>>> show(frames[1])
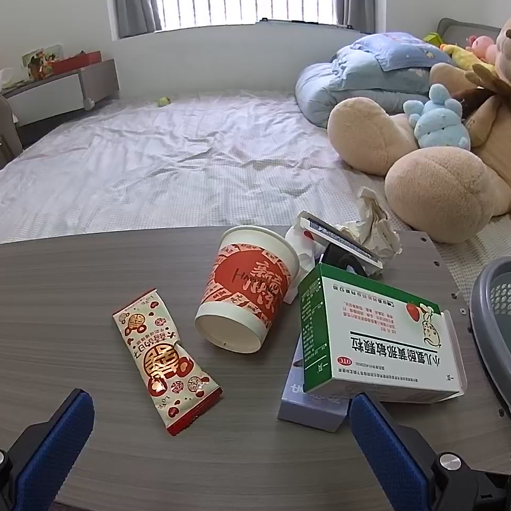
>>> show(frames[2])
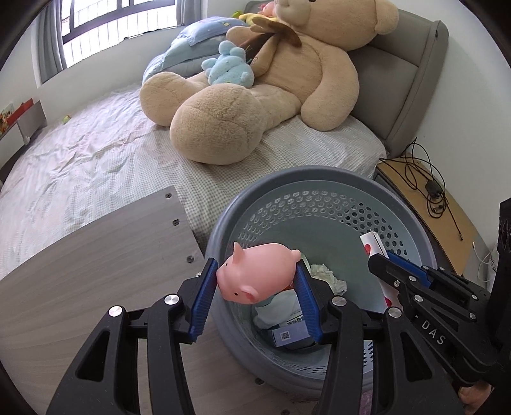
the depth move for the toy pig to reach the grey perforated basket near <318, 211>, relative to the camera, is farther
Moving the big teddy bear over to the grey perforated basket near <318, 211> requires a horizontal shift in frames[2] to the right.
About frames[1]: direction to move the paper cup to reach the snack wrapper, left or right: left
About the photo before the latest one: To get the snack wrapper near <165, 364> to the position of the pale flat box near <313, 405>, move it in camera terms 10.1 cm to the right, 1.8 cm down and 5.0 cm back.
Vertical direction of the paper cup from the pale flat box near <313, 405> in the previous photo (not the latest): up
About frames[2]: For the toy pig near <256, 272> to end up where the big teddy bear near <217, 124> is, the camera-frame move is 6.3 cm to the left, 17.7 cm up and 19.1 cm forward.
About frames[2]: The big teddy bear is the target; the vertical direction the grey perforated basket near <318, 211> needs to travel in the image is up.
